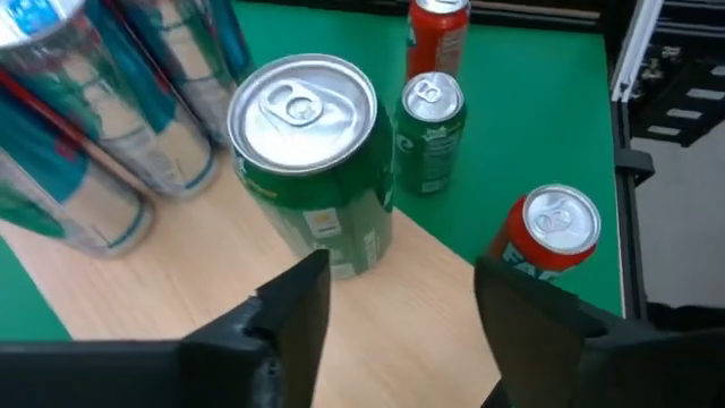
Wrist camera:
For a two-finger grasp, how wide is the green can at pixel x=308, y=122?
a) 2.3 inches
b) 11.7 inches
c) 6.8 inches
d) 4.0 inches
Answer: a) 2.3 inches
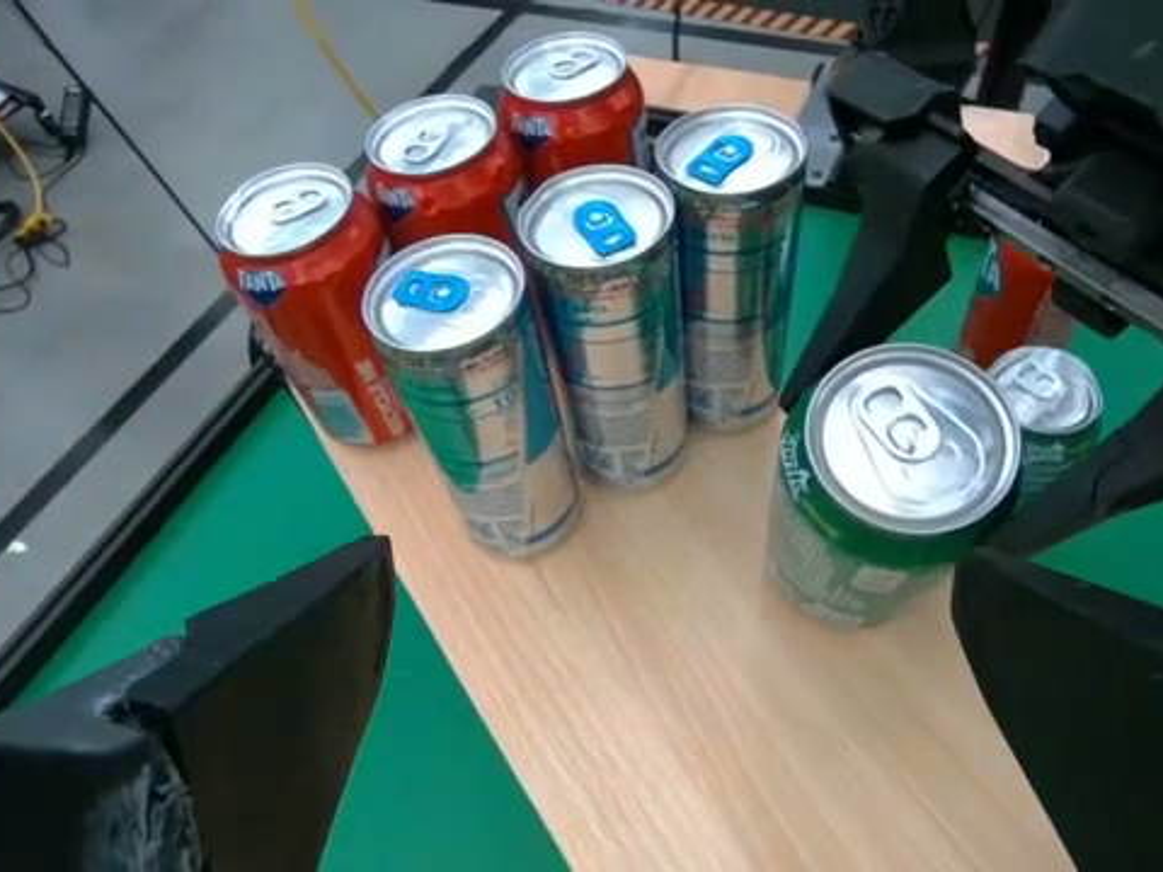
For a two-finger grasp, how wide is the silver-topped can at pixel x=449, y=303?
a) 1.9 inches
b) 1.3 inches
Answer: a) 1.9 inches
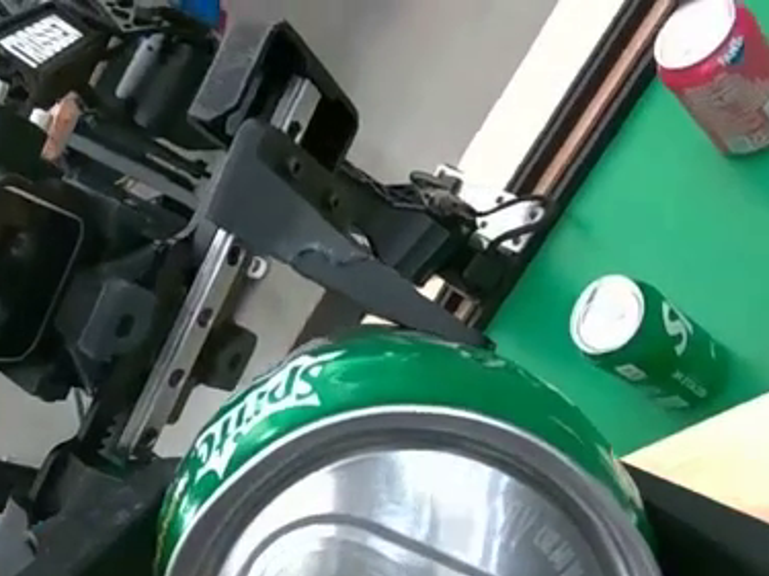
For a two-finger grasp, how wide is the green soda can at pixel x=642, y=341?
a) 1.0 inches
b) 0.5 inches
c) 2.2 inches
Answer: c) 2.2 inches
